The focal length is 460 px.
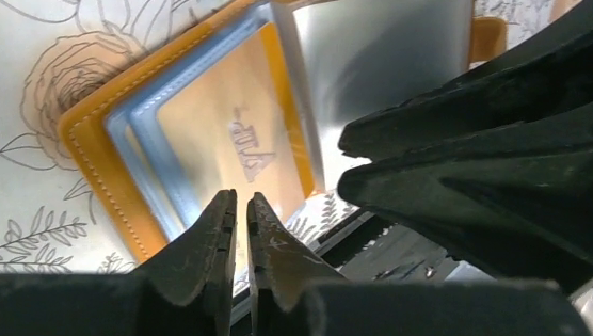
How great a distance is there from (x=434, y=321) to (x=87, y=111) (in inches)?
4.42

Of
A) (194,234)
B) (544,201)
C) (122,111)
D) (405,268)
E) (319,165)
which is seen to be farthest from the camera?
(405,268)

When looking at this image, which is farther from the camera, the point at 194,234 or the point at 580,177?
the point at 580,177

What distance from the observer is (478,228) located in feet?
0.531

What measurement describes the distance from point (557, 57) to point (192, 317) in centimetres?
14.7

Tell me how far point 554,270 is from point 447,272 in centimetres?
26.6

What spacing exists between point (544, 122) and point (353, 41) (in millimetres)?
64

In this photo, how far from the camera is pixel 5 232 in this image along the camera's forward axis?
121 mm

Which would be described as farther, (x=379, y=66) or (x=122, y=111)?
(x=379, y=66)

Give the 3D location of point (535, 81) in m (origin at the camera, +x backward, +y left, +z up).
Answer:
(-0.159, -0.079, 0.029)

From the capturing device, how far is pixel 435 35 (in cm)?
16.7

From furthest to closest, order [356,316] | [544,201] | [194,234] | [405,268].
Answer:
[405,268], [544,201], [194,234], [356,316]

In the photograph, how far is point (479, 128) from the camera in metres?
0.171

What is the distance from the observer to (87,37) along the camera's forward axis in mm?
117

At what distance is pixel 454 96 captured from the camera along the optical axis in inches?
6.53

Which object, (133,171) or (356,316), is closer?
(356,316)

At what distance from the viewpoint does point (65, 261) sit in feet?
0.455

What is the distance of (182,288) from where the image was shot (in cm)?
7.2

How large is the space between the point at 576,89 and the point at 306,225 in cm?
12.8

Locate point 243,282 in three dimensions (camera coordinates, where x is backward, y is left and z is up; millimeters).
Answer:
(-214, 25, -53)

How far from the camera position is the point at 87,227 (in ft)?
0.460

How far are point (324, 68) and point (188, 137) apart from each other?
0.188 ft

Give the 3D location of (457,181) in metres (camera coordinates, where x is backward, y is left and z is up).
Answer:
(-0.150, -0.050, -0.004)
